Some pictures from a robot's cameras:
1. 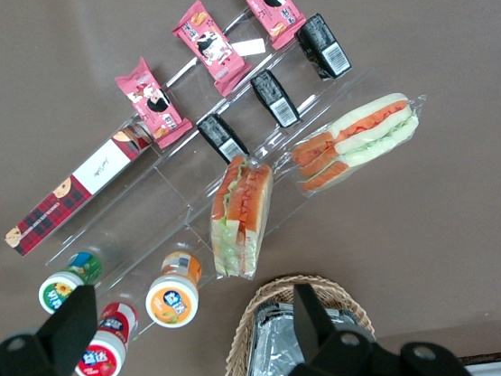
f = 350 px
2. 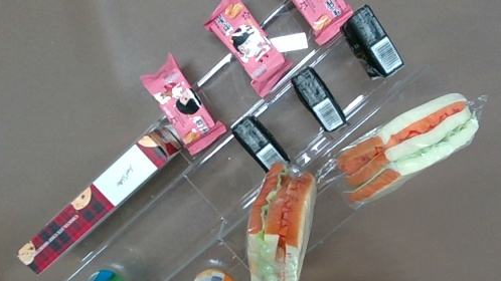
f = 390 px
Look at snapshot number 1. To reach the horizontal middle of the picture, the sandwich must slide left.
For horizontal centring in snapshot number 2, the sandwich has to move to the left.
